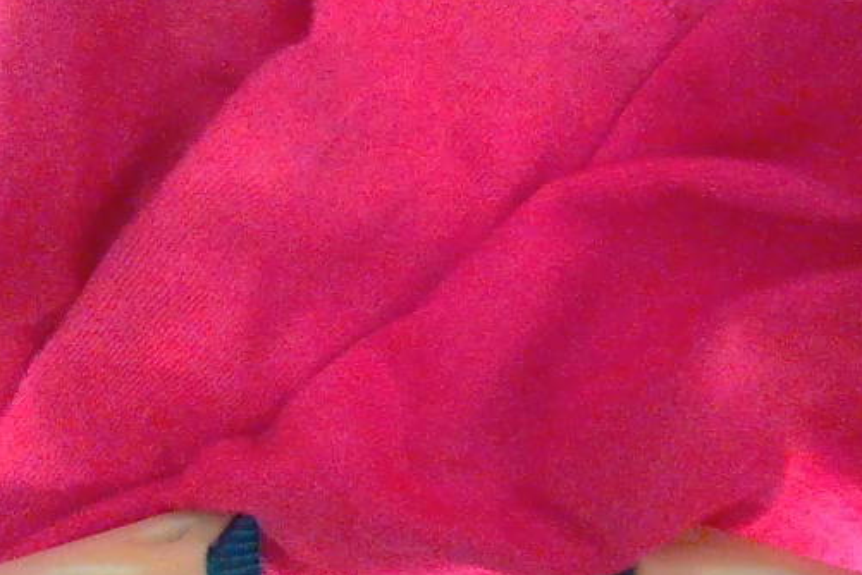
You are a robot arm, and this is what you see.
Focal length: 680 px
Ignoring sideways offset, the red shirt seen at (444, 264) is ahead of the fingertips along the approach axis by one centimetre.
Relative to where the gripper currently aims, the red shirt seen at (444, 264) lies zero centimetres to the right and four centimetres up.
